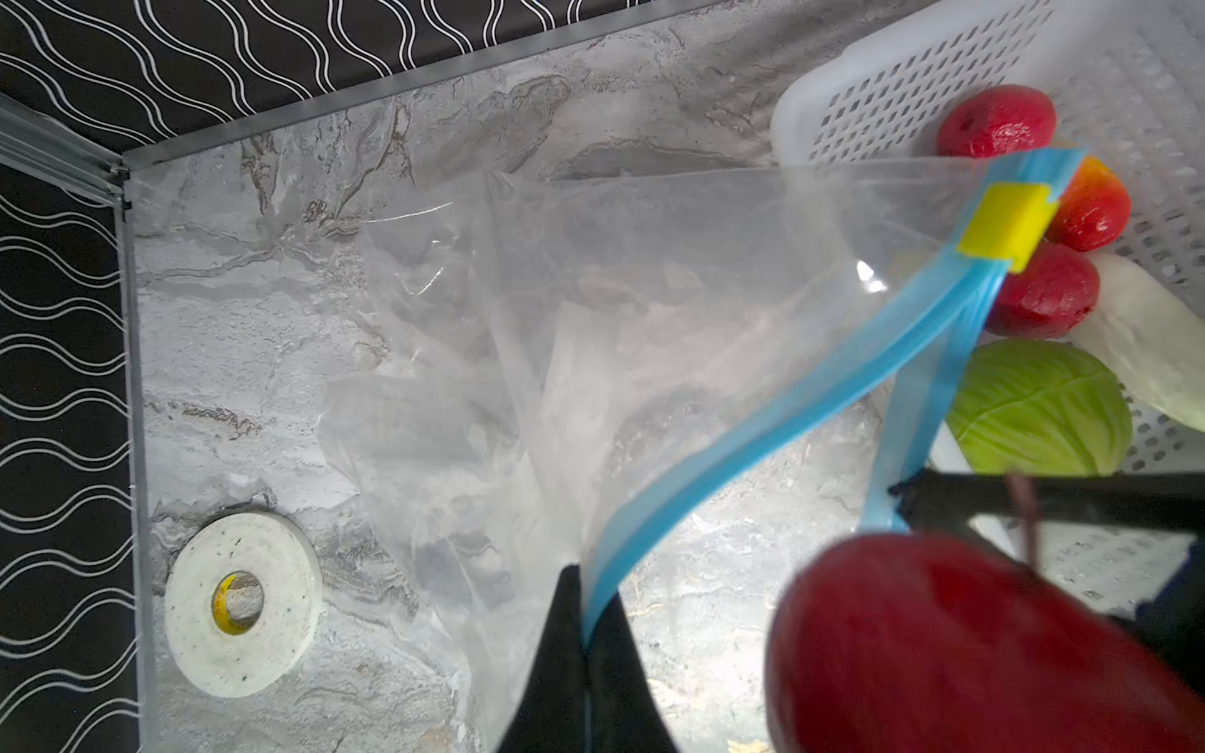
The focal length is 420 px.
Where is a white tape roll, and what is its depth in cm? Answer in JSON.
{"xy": [241, 603], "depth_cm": 32.5}
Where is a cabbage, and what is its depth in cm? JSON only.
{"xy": [1043, 406], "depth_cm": 22.0}
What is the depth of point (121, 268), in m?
0.418
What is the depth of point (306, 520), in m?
0.332
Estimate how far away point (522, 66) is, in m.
0.378
